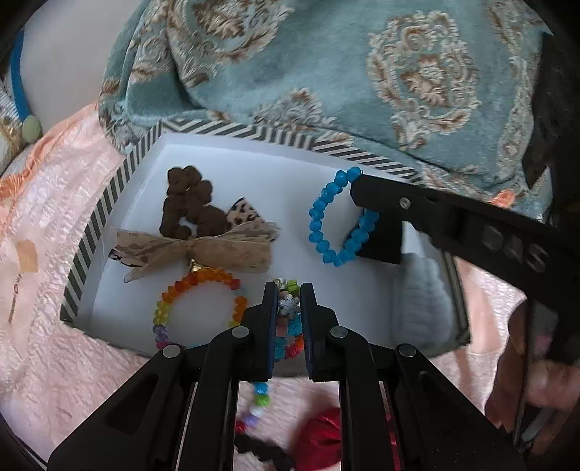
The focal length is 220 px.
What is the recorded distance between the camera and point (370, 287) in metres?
0.188

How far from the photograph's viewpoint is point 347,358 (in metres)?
0.064

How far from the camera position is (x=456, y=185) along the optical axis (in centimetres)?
28.4

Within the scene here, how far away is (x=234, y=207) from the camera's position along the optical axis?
0.613 ft

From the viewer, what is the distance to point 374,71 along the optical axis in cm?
22.2

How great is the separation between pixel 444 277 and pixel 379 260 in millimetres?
86

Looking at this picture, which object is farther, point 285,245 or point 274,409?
point 285,245

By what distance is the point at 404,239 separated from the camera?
0.230 meters

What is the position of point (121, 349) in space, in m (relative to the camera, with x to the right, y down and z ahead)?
(-0.121, 0.082, 0.115)

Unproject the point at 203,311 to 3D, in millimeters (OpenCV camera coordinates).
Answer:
(-60, 53, 146)

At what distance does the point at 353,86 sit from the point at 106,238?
0.326 meters

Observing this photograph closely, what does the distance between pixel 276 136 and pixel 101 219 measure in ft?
0.642

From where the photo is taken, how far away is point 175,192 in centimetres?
16.8

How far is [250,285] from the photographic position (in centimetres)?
16.4

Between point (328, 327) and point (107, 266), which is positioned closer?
point (328, 327)

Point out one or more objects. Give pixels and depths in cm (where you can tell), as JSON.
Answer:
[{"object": "striped tray", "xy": [109, 203], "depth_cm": 14.5}, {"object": "red bow", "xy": [323, 435]}]

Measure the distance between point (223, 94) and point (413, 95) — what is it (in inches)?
10.69

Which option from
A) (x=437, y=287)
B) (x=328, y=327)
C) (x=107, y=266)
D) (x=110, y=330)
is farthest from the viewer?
(x=437, y=287)
